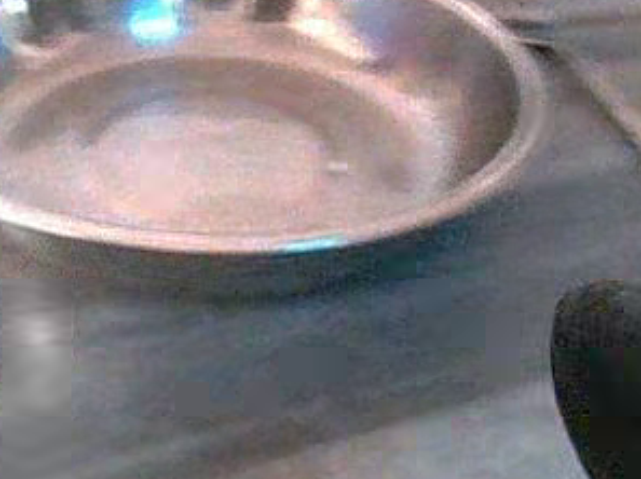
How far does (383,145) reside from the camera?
9.18 inches

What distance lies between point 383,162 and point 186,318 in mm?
75

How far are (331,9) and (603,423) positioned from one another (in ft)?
0.618

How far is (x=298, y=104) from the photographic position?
0.247 meters

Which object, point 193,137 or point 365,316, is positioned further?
point 193,137

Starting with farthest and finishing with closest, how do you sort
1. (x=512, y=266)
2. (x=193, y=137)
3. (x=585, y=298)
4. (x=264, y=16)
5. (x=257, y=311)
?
(x=264, y=16) → (x=193, y=137) → (x=512, y=266) → (x=257, y=311) → (x=585, y=298)

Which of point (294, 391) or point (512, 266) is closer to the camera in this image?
point (294, 391)

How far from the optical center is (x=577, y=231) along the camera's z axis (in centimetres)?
21.7

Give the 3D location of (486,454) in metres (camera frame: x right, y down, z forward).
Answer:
(0.030, 0.039, 0.161)

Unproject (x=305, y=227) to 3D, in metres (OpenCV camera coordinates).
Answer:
(-0.004, -0.003, 0.208)

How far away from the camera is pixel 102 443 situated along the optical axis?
0.499 feet

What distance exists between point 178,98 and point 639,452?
7.12 inches

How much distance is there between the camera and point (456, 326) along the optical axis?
186 millimetres

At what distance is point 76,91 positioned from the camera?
0.767 feet

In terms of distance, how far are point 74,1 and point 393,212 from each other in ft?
0.373

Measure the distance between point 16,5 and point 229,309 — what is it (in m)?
0.116

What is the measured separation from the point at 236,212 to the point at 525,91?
7.4 centimetres

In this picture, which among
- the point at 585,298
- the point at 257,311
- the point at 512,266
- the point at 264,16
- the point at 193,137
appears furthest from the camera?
the point at 264,16

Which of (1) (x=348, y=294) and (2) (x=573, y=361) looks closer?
(2) (x=573, y=361)

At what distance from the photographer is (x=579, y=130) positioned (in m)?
0.256

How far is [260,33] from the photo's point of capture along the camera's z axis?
0.855ft

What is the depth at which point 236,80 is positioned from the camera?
0.826ft

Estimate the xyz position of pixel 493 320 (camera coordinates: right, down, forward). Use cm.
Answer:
(3.6, 1.7, 18.9)
